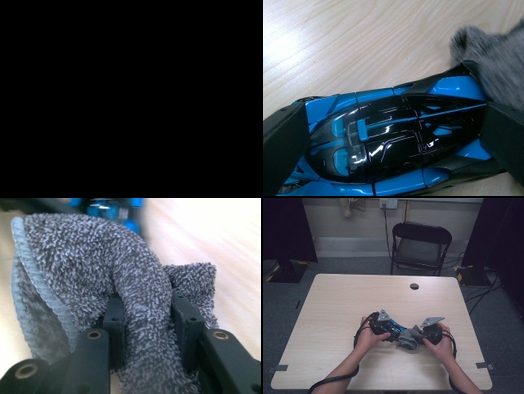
Input: Is the camera more than 5 inches away from the surface at (351, 144)? Answer in JSON.
Output: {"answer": false}
Input: Distance of the blue toy car seen at (388, 138) from the lens? Give it in inches. Answer in JSON.
Output: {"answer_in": 3.7}
Input: Which is further off, the surface at (375, 20) or the surface at (477, 148)? Answer in JSON.
Output: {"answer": "surface at (375, 20)"}
Input: How far from the camera would you say the surface at (410, 104) is? Give it in inches. Answer in JSON.
Output: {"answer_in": 4.2}
Input: Quick check: how far is the surface at (507, 180) from the blue toy car seen at (388, 138)? Give it in inches. Answer in JSON.
Output: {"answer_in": 3.2}
Input: Can you tell me which is farther away, the surface at (507, 180) or the surface at (397, 13)? Answer in JSON.
Output: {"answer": "surface at (397, 13)"}
Input: For this image, determine the depth of the surface at (367, 137). Give it in inches. Answer in JSON.
Output: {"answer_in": 3.7}
